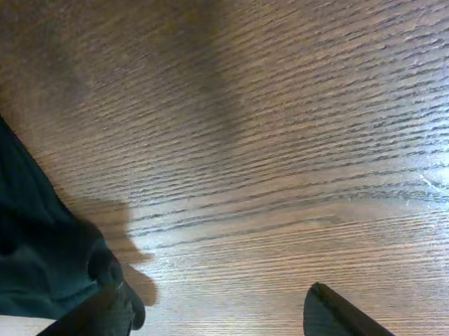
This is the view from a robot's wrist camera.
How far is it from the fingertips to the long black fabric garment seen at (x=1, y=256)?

Around 5.5 in.

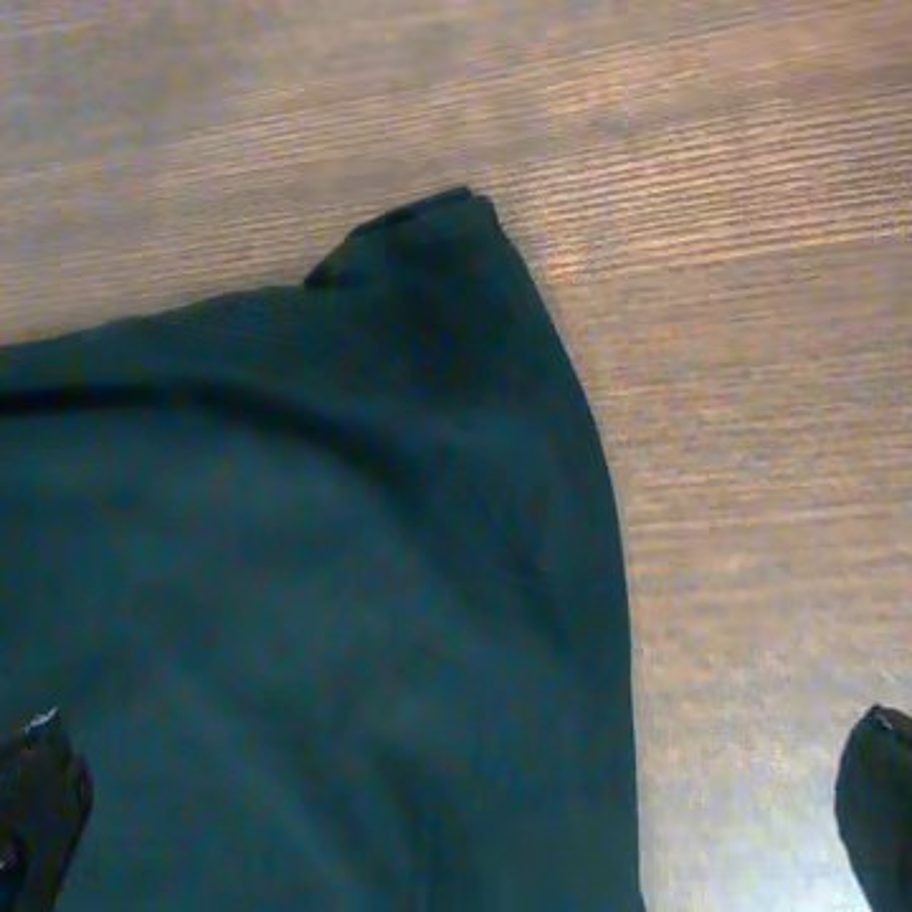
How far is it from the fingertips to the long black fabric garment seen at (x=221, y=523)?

Around 6.5 in.

